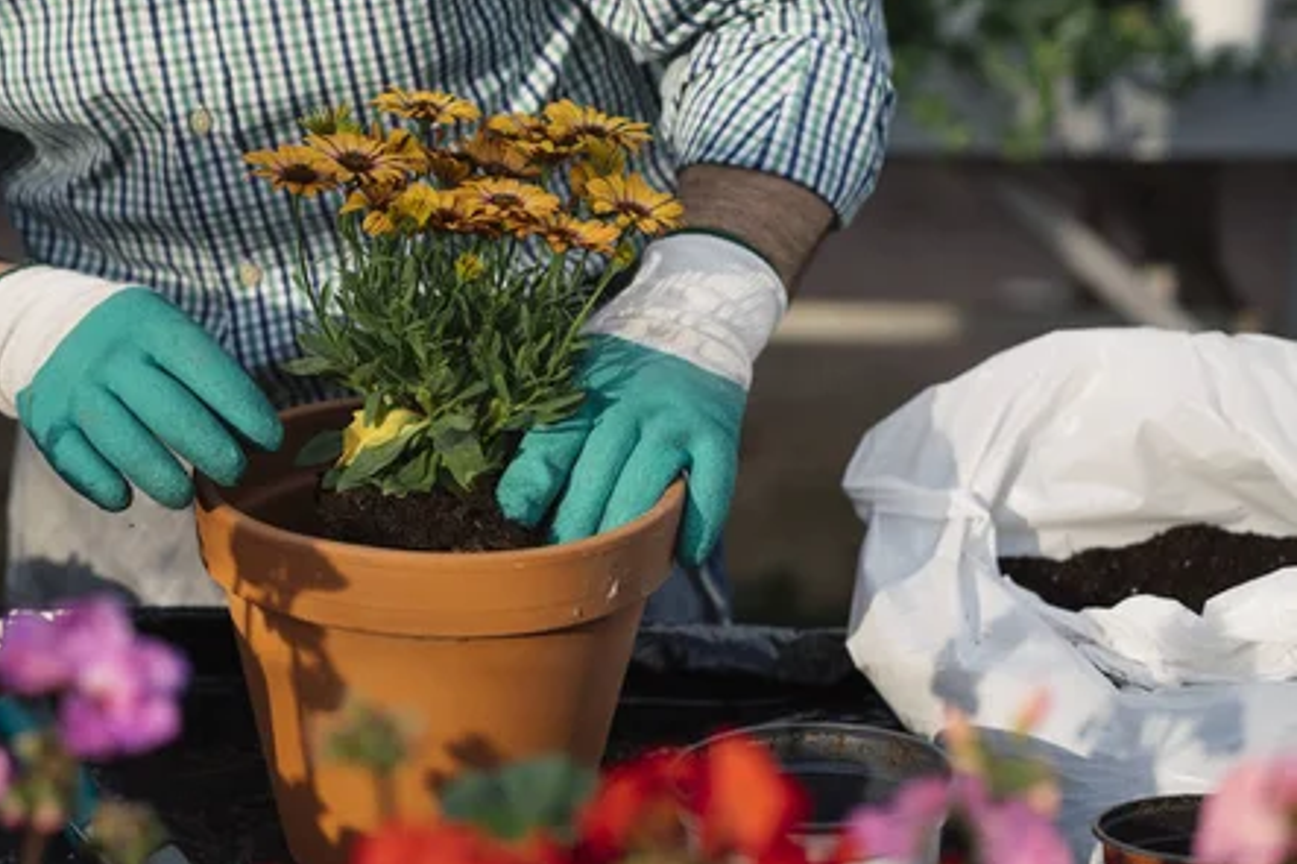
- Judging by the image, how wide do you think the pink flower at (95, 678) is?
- ~7 cm.
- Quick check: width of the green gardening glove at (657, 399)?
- ~9 cm.
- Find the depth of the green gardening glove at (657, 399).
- ~171 cm.
